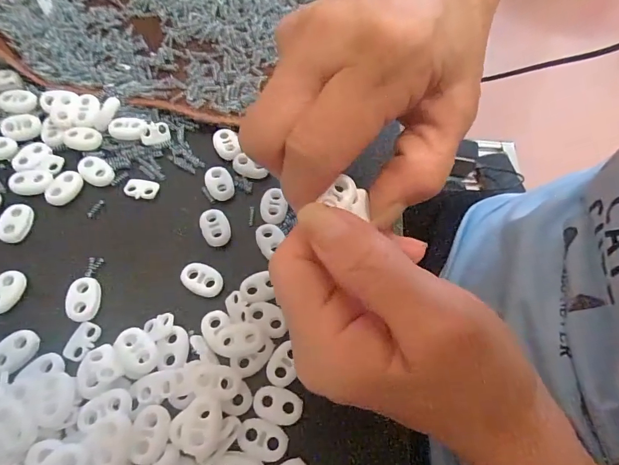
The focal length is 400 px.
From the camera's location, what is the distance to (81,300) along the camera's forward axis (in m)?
0.201

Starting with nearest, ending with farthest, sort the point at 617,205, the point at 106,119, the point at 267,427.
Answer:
1. the point at 267,427
2. the point at 617,205
3. the point at 106,119

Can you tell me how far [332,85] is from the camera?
0.135m

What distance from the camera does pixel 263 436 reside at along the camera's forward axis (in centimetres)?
17.6

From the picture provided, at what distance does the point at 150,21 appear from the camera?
0.299 metres

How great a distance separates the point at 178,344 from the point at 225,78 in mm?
179

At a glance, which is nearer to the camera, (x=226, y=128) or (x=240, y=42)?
(x=226, y=128)

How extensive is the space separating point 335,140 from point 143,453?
14.8cm

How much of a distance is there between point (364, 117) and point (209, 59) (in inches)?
7.68

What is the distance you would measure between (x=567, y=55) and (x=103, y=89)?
0.419m

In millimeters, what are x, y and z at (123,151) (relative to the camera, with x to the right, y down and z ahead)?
(-115, -50, 246)

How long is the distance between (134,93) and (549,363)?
0.308 m

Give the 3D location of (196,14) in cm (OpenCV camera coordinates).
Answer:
(-8.5, -16.4, 30.2)

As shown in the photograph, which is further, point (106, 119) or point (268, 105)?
point (106, 119)

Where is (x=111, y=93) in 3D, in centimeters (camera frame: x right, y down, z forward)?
(-12.8, -9.0, 25.8)

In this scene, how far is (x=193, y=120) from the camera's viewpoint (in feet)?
0.846

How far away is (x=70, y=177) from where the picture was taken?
0.233 metres

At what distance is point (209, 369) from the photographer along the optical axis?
180 mm

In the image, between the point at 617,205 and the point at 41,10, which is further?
the point at 41,10

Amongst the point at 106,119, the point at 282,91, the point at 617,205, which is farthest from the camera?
the point at 106,119

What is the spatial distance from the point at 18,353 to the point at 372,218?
177mm

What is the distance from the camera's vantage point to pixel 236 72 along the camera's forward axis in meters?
0.278

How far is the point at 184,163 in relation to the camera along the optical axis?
24.5cm
